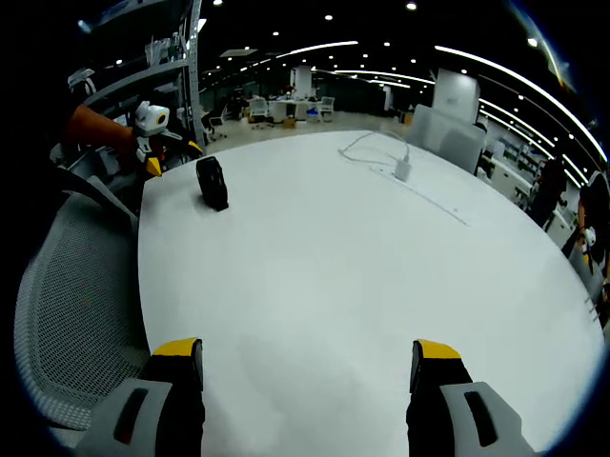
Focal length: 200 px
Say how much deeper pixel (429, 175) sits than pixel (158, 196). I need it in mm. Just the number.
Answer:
95
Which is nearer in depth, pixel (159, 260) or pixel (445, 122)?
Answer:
pixel (159, 260)
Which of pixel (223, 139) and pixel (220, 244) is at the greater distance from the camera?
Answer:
pixel (223, 139)
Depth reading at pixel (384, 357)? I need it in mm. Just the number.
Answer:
164
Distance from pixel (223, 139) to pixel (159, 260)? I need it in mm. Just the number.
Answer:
3637
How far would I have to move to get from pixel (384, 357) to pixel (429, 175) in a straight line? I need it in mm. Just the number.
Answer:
514
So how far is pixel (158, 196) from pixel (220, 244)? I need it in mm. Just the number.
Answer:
285
